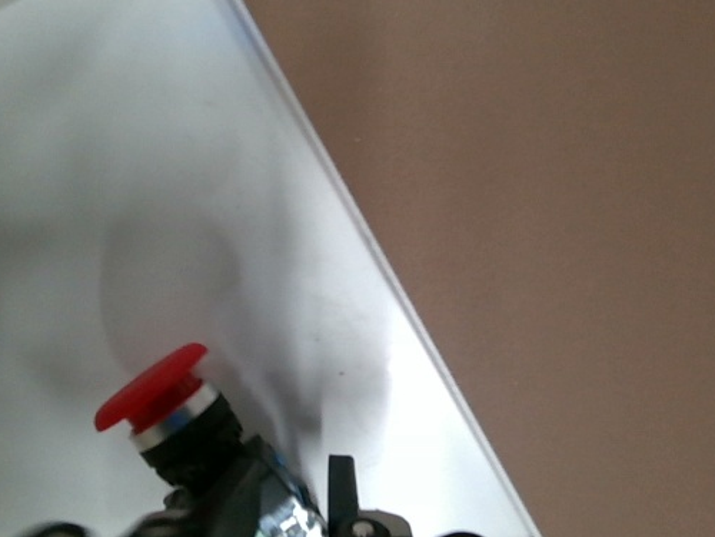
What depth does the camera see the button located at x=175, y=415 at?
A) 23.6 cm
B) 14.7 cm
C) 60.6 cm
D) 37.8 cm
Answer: B)
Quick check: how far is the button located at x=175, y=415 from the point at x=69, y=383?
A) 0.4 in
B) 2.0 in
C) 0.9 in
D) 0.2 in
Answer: B)
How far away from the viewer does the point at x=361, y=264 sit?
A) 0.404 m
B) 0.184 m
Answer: B)
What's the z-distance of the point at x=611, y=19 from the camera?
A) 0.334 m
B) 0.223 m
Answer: A)
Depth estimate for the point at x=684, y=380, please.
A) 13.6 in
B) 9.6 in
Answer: A)
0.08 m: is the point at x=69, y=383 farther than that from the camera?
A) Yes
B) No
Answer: A)
